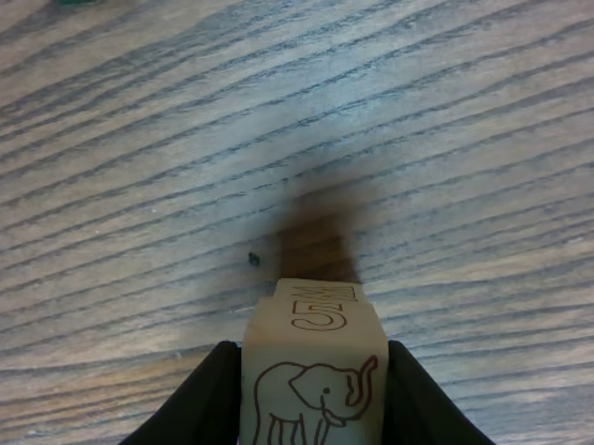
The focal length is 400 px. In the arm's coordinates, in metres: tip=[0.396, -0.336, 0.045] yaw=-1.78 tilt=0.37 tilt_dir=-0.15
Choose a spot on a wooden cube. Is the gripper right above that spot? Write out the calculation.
Wooden cube: at (316, 350)
Going straight down, the gripper lands at: (295, 365)
Error right in the picture ≈ 0.005 m
Error up in the picture ≈ 0.007 m
Picture right, in the arm's axes = (cos(yaw), sin(yaw)) = (cos(-1.78), sin(-1.78)) = (-0.208, -0.978)
Picture up, in the arm's axes = (-sin(yaw), cos(yaw)) = (0.978, -0.208)
Move = error right × picture right + error up × picture up = 0.005 × (-0.208, -0.978) + 0.007 × (0.978, -0.208) = (0.006, -0.006) m
Goal = tip + move = (0.396, -0.336) + (0.006, -0.006) = (0.402, -0.342) m
Length of the move = √(0.006² + (-0.006)²) = 0.008 m
Lined up (within 0.02 m)? 0.008 < 0.02, so yes
